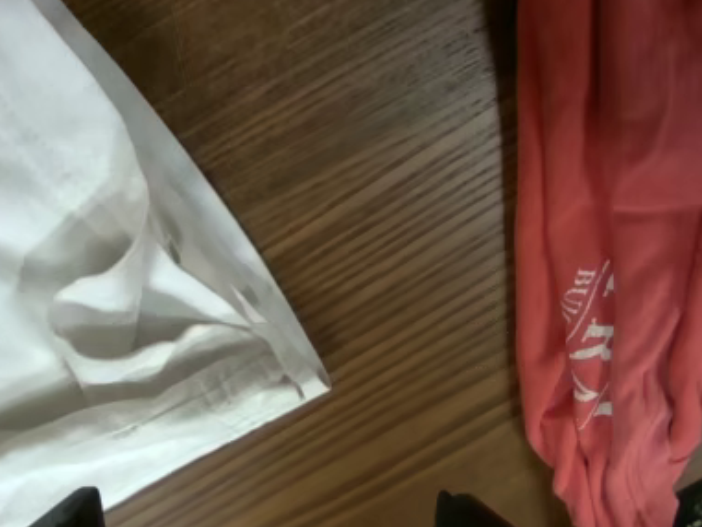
- How far apart are the fingertips and the white fabric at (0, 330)?
1. 123 millimetres
2. 80 millimetres
- 1.
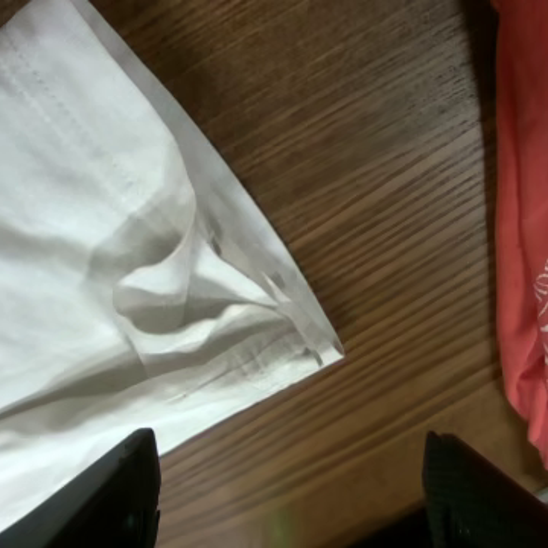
- How far apart are the fingertips and the white fabric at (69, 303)?
1. 73 millimetres
2. 201 millimetres
3. 121 millimetres
- 3.
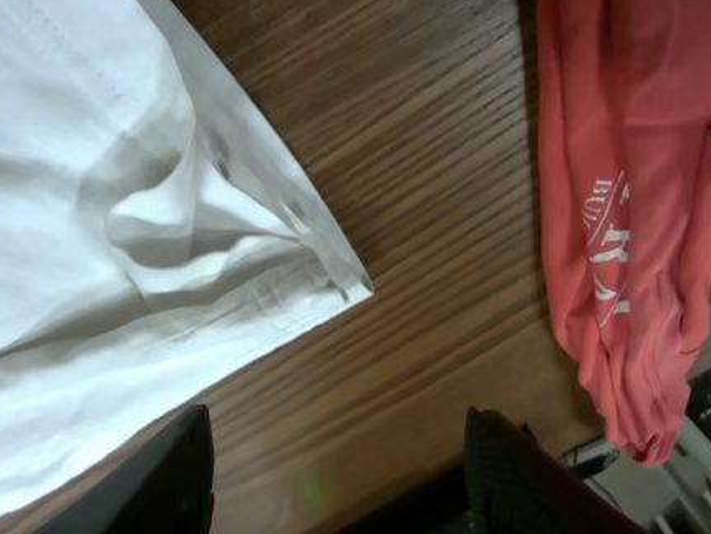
- How far apart are the fingertips and the white fabric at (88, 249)?
1. 123 millimetres
2. 247 millimetres
3. 174 millimetres
4. 349 millimetres
- 1.
